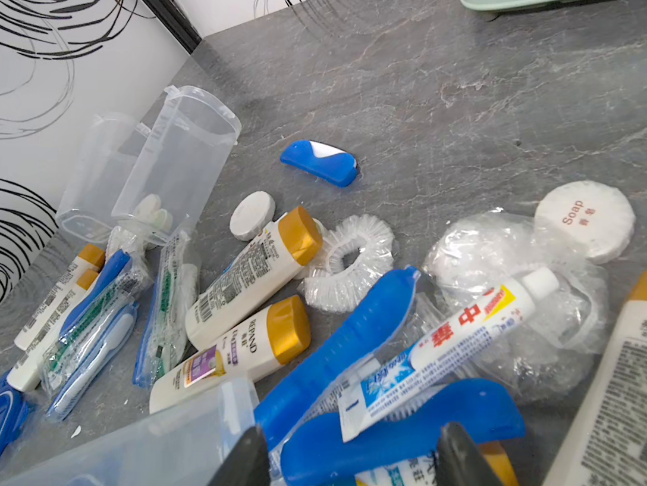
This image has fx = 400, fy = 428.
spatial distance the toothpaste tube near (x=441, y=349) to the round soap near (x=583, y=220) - 4.5 inches
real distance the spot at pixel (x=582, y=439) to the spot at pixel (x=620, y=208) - 4.2 inches
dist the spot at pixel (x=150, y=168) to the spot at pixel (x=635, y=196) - 15.4 inches
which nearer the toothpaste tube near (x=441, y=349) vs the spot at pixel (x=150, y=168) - The toothpaste tube near (x=441, y=349)
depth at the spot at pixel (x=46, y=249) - 24.6 inches
